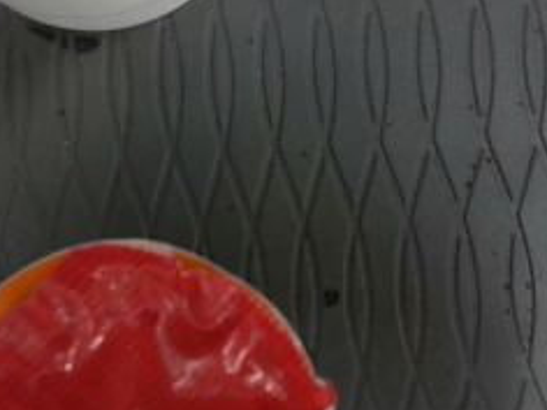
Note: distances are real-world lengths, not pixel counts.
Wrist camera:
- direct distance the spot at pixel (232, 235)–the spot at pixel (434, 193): 4 centimeters.
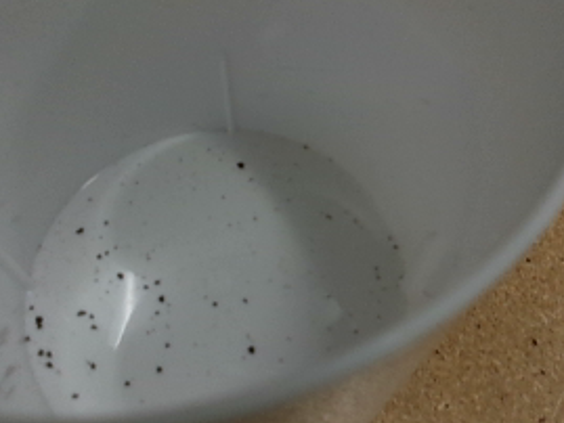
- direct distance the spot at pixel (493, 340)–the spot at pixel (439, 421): 3 centimeters.
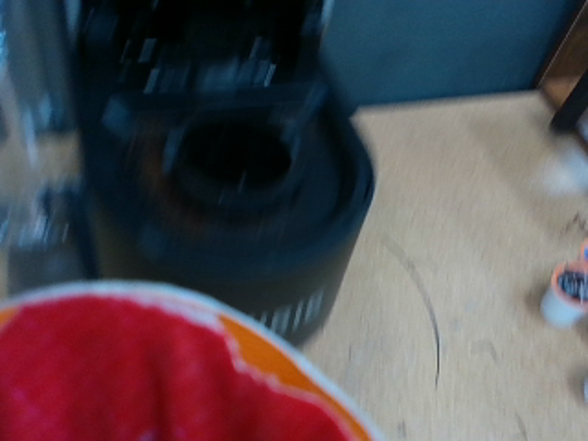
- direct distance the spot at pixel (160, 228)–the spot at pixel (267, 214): 4 centimeters.
